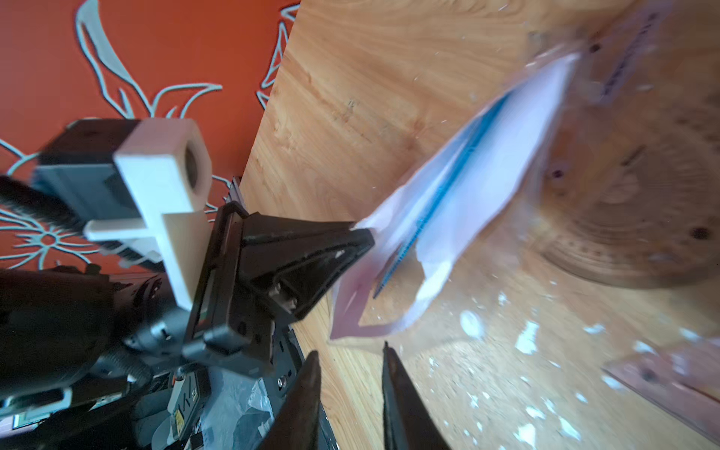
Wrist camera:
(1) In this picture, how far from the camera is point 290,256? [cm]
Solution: 14.9 cm or so.
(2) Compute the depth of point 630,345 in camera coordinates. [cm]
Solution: It's roughly 12.6 cm from the lens.
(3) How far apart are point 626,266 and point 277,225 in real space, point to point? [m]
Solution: It's about 0.191 m.
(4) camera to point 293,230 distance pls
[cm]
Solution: It's about 15.8 cm away.
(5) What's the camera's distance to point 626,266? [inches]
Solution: Somewhere near 5.1 in.
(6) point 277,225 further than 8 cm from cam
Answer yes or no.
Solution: yes
